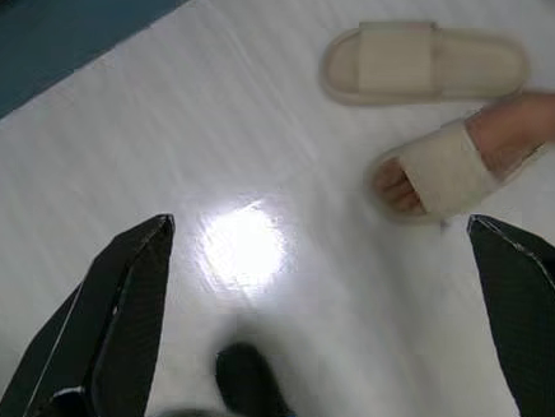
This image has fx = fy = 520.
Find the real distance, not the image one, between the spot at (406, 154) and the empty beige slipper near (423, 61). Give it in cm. around 12.6 centimeters
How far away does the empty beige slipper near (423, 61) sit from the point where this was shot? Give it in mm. around 610 millimeters
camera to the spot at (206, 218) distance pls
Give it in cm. around 63.7 centimeters
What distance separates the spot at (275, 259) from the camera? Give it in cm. around 63.8 centimeters
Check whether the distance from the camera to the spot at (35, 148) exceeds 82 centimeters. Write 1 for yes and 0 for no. 0
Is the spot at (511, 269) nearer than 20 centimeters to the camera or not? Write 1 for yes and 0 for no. 1
